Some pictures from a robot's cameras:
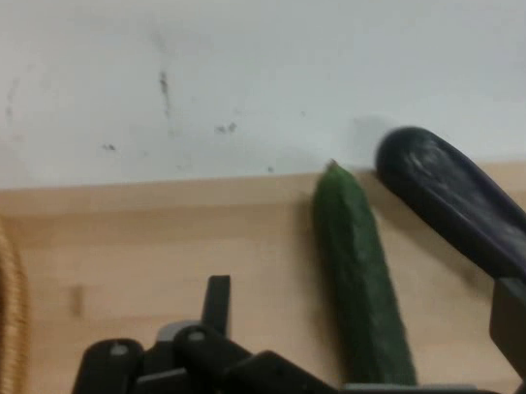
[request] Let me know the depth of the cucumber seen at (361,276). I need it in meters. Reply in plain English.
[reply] 0.335 meters.
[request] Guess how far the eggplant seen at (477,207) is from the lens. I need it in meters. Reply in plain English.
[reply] It's 0.338 meters away.
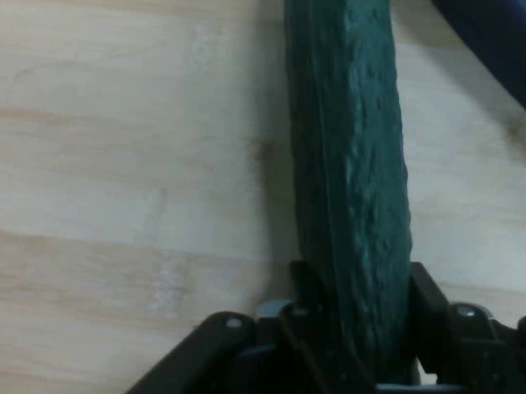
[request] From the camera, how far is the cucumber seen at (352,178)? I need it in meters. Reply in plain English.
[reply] About 0.155 meters from the camera.
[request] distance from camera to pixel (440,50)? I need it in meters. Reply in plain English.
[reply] Somewhere near 0.232 meters.
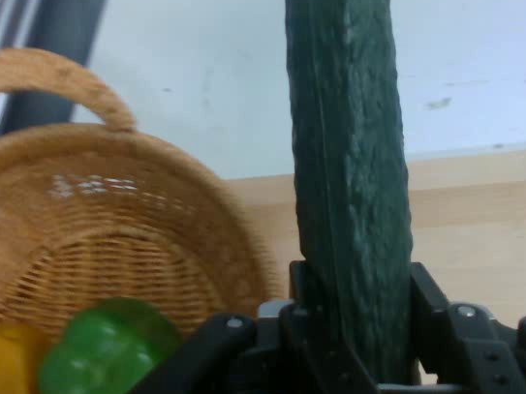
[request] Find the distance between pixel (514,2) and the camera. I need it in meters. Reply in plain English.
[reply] Roughly 0.397 meters.
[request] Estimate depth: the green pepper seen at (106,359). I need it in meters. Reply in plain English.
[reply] Maybe 0.280 meters.
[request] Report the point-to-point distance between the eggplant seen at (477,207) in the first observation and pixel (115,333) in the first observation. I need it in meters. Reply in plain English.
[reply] Estimated: 0.228 meters.
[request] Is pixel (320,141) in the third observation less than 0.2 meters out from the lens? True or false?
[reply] True.
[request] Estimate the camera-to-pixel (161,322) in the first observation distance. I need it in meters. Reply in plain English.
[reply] Approximately 0.365 meters.
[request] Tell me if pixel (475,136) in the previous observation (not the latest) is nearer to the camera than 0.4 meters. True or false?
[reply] True.
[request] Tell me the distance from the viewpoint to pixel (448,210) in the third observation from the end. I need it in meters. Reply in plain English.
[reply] That's 0.342 meters.
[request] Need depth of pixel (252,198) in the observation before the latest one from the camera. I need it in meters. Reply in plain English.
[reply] It's 0.216 meters away.
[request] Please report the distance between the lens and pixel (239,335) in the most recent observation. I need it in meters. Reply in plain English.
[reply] Roughly 0.129 meters from the viewpoint.
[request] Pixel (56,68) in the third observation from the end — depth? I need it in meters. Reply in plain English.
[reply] Maybe 0.444 meters.
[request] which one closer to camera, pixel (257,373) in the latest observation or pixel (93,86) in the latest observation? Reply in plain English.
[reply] Pixel (257,373) in the latest observation is closest.
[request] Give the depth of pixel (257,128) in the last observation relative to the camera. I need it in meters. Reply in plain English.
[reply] Approximately 0.408 meters.
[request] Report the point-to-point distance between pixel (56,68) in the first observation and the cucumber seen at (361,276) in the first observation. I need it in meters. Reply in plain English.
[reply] About 0.278 meters apart.
